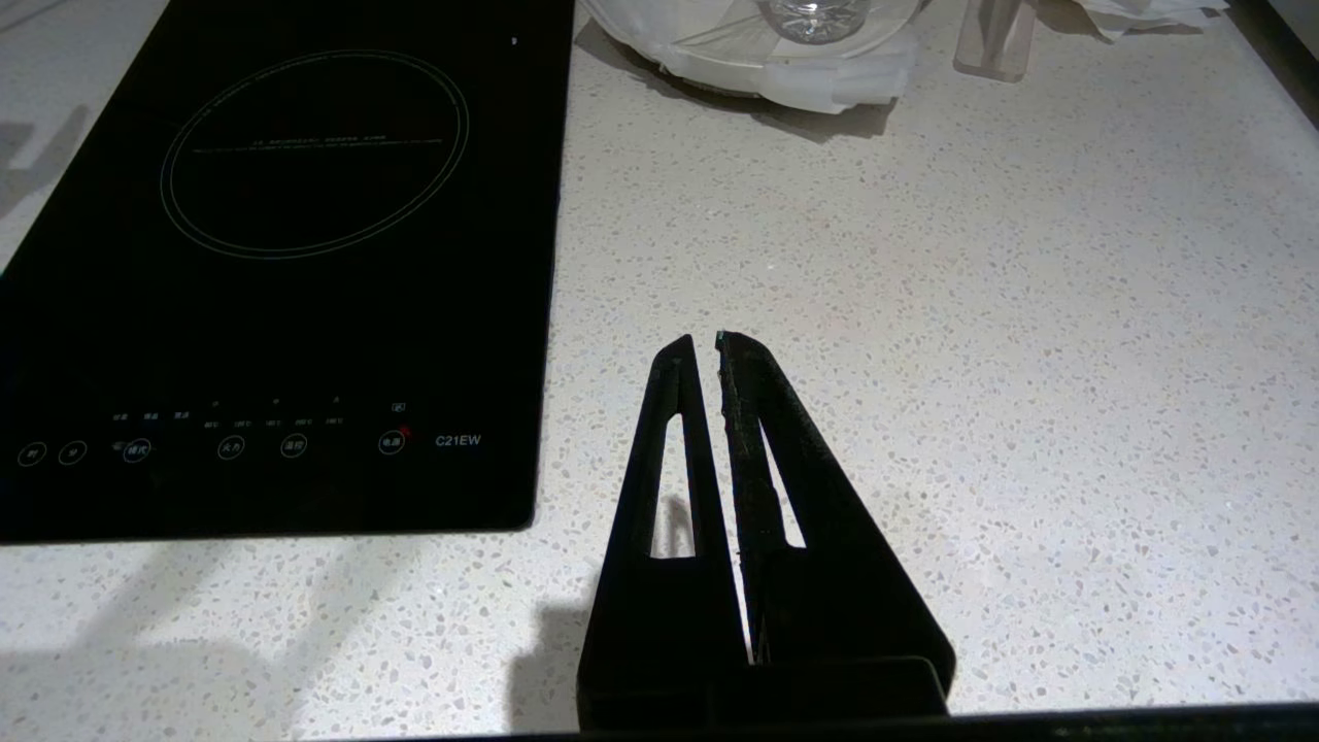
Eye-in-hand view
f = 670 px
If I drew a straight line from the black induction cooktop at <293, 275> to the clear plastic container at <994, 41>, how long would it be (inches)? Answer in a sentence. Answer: The vector from the black induction cooktop at <293, 275> to the clear plastic container at <994, 41> has a length of 17.4 inches.
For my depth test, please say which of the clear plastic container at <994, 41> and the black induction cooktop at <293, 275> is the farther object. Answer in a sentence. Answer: In this photo, of the clear plastic container at <994, 41> and the black induction cooktop at <293, 275>, the more distant one is the clear plastic container.
